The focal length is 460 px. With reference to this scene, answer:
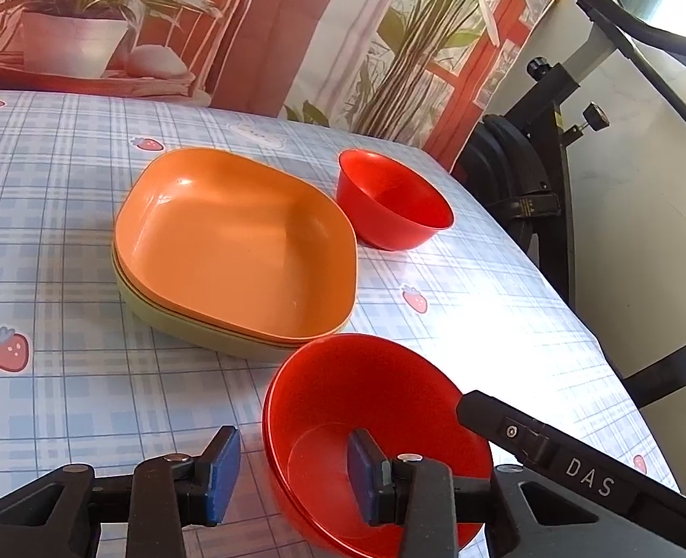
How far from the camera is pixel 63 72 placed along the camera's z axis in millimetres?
467

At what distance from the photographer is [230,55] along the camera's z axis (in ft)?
1.915

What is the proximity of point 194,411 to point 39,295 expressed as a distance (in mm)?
113

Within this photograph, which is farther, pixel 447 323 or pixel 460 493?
pixel 447 323

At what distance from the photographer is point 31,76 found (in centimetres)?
45.0

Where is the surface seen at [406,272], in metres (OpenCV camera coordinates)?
(0.056, -0.006, 0.402)

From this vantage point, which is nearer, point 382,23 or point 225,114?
point 225,114

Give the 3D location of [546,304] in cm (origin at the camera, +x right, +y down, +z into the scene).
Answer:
(23.8, 2.4, 50.1)

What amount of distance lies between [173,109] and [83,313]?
32.0 centimetres

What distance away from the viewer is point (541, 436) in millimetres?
158

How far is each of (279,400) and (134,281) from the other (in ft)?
0.304

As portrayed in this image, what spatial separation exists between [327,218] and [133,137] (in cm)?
20.9

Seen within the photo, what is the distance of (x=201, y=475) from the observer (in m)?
0.092

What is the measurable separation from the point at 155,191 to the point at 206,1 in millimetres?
390

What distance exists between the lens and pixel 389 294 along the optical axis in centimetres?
36.4

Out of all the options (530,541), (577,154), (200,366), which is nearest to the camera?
(530,541)

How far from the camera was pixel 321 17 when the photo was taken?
1.933ft

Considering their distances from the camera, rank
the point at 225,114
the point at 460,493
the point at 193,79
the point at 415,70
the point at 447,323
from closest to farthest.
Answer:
the point at 460,493, the point at 447,323, the point at 225,114, the point at 193,79, the point at 415,70

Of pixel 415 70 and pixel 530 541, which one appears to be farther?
pixel 415 70

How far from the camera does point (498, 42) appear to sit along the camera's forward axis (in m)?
0.724

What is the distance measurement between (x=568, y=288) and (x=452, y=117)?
38.1cm

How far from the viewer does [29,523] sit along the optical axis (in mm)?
63

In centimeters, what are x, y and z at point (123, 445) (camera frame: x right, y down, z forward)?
(-10.0, 7.6, 18.4)
